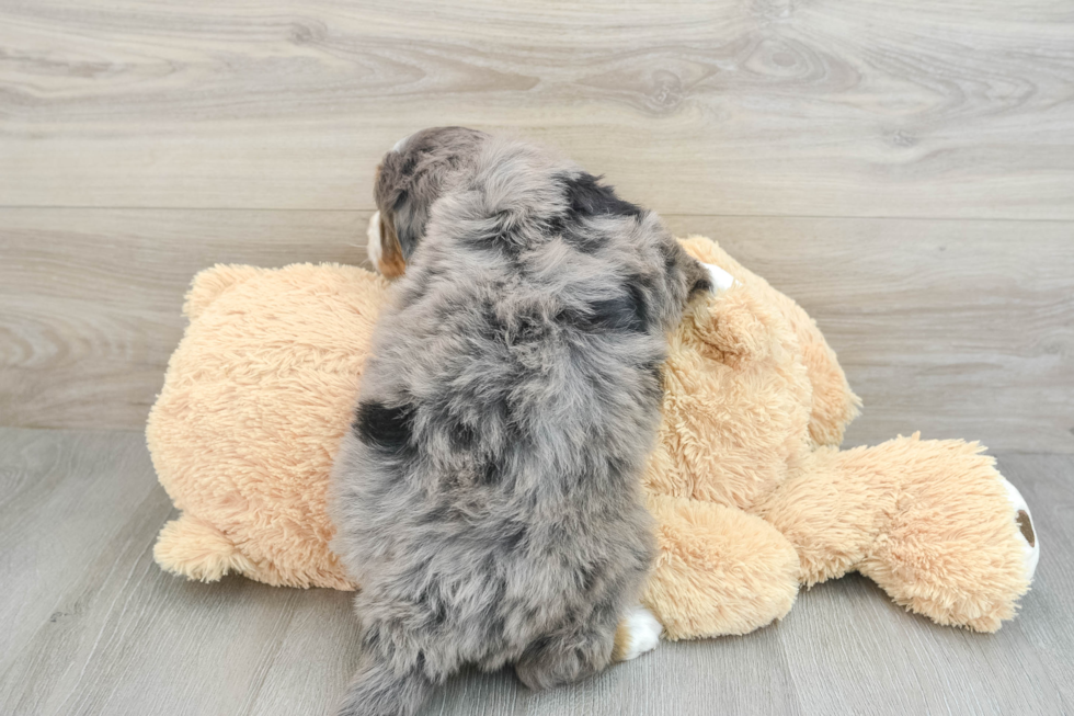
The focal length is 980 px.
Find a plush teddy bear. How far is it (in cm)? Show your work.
Position in the image: (699, 468)
Edge pixels: (160, 402), (1028, 514)
Apparent size = √((1028 − 160)² + (514 − 402)²) = 875 px
Physical size ≈ 55.0 cm
Depth = focal length × physical size / apparent size = 980 × 55.0 / 875 = 61.6 cm
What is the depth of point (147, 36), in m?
0.70
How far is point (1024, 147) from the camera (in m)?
0.70
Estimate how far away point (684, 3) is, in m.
0.68
